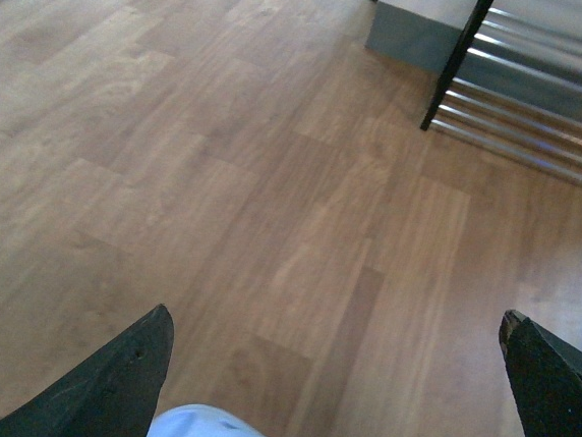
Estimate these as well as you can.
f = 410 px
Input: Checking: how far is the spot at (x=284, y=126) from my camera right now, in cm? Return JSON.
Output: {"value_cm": 80.8}
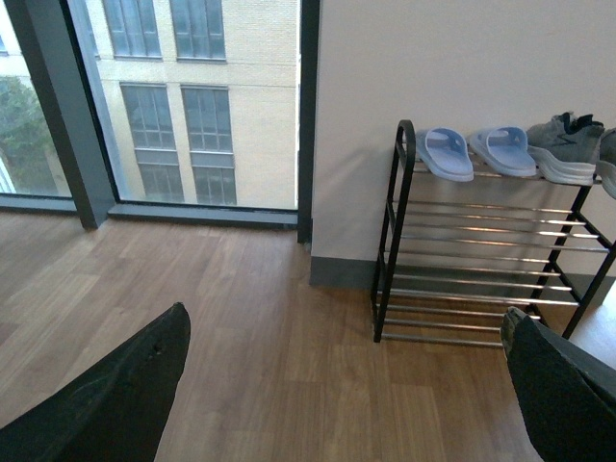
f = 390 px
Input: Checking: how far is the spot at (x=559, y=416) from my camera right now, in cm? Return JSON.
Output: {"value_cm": 7.8}
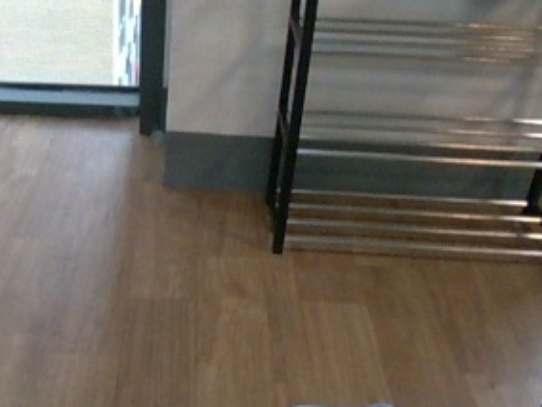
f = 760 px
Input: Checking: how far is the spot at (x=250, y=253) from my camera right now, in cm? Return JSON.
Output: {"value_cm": 114.0}
